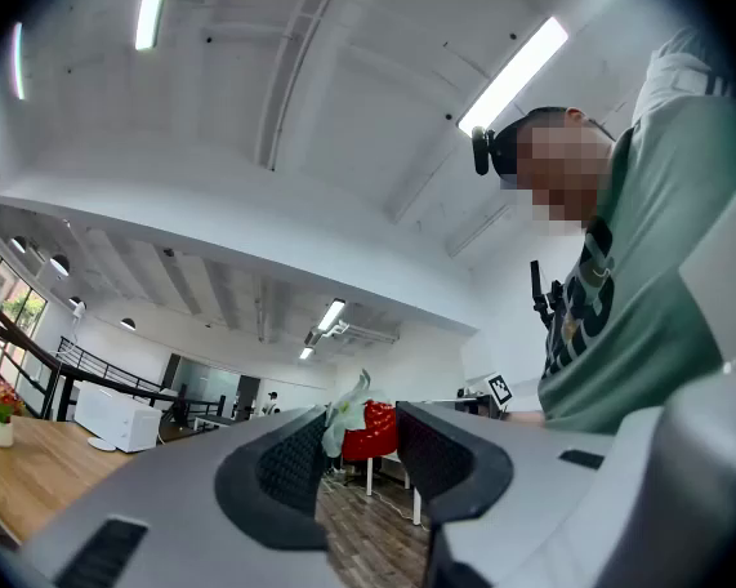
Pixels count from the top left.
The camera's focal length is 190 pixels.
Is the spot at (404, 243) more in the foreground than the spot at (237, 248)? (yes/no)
no
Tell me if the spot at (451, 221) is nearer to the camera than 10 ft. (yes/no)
yes
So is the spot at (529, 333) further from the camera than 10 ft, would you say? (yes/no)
no
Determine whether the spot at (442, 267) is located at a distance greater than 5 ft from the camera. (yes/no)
yes
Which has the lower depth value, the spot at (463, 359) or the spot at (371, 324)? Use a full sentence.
Looking at the spot at (463, 359) and the spot at (371, 324), the camera sits closer to the spot at (463, 359).
